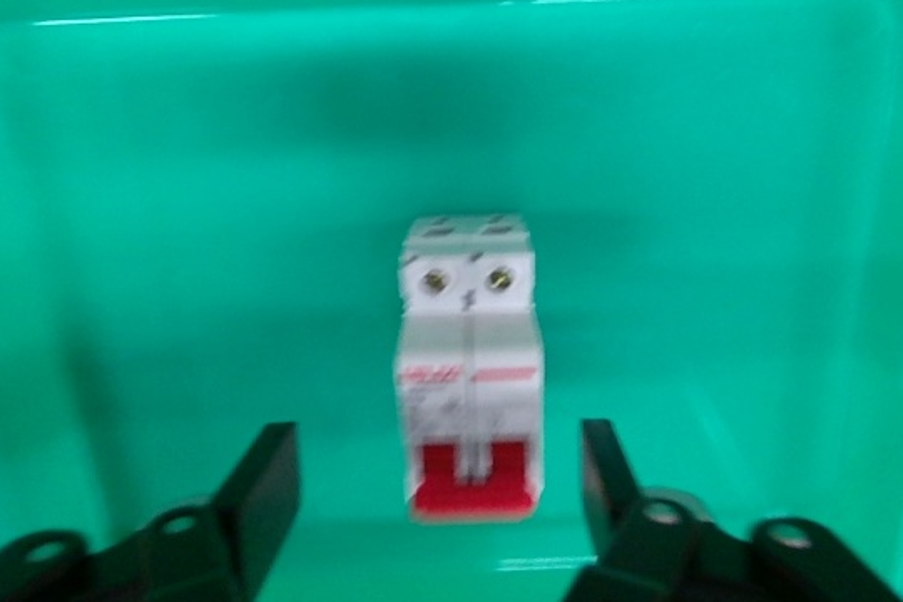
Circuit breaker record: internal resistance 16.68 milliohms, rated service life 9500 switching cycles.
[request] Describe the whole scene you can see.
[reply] A white two-pole circuit breaker with a red switch lies near the middle of a shiny green surface that looks like the inside of a bin. Two dark gripper fingers reach in from the lower left and lower right, with the breaker between them. Nothing else is lying on the green surface.
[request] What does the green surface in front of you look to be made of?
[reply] Smooth, glossy plastic.
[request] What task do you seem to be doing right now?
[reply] I seem to be reaching my gripper toward a circuit breaker to pick it up.
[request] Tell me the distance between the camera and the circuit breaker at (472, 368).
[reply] 15.9cm
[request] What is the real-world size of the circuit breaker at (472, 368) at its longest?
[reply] 8.8cm
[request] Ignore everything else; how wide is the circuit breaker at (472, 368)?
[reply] 3.7cm
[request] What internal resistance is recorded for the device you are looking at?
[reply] Its recorded internal resistance is 16.68 milliohms.
